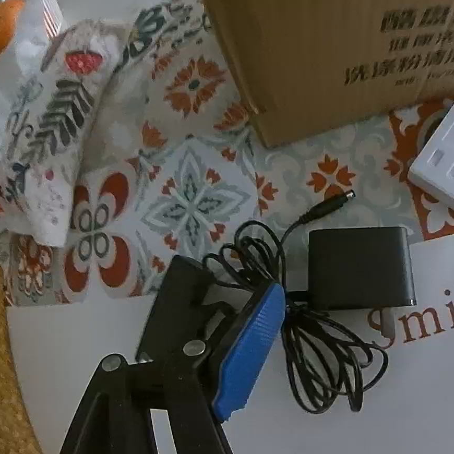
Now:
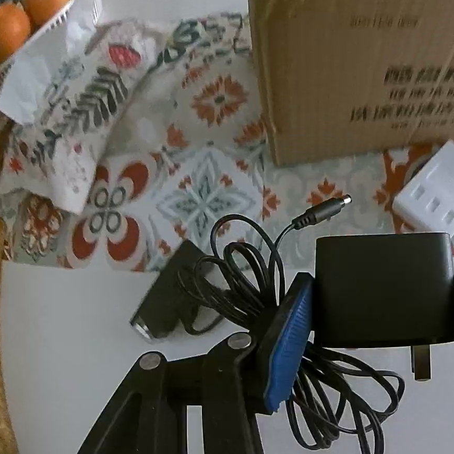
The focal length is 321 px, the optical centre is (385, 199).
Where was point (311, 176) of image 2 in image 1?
[308, 154]
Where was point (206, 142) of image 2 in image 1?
[185, 135]
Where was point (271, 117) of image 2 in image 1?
[247, 93]
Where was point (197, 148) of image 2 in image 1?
[176, 145]
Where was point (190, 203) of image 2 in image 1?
[177, 209]
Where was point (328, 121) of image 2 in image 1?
[318, 88]
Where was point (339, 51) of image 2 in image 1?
out of view
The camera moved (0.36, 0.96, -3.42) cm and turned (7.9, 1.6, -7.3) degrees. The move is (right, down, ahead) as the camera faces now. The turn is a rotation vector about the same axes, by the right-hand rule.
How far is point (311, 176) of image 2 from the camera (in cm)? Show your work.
In image 1: (308, 154)
Lens distortion: small
Corrected for the turn = (308, 154) rotated by (-7.9, -1.6, 7.3) degrees = (303, 188)
Disparity in y = 188 − 176 = 12 px
Pixels from centre = 188 − 199 = -11 px
Depth = (focal length × move down − pixels from centre × move ahead) ÷ disparity = (321 × 0.96 − (-11) × (-3.42)) ÷ 12 = (308.16 − 37.62) ÷ 12 = 270.54 ÷ 12 = 22.5 cm
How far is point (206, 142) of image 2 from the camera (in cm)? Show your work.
In image 1: (185, 135)
Lens distortion: too large to triangulate
Estimated depth ≈ 22.4 cm
